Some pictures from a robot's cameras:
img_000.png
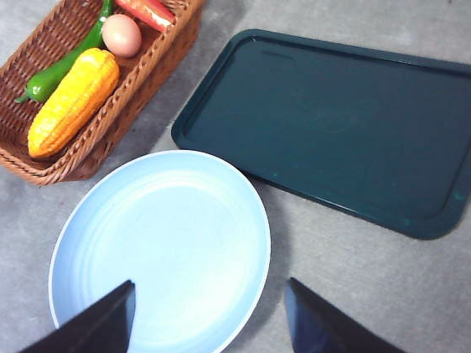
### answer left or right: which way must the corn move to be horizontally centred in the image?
right

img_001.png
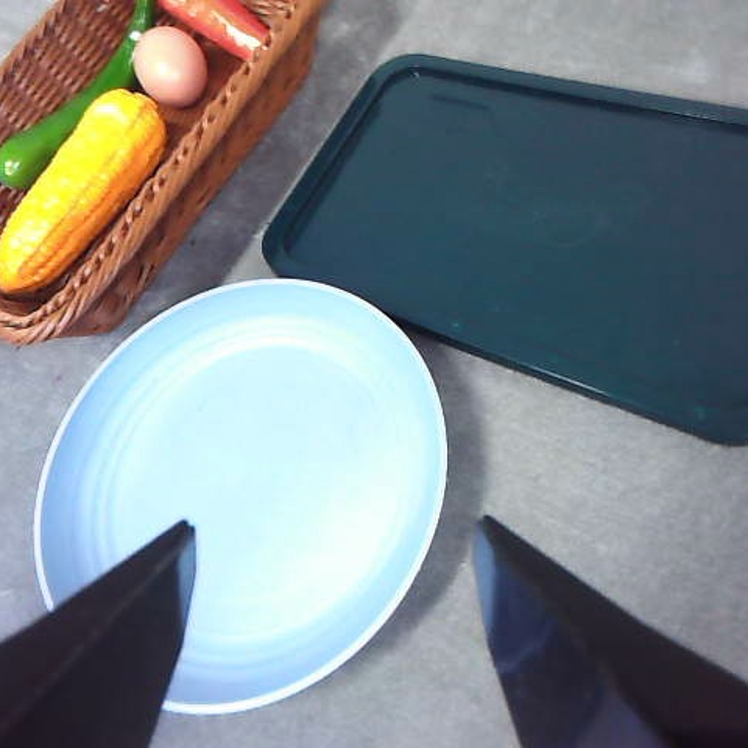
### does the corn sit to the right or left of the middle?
left

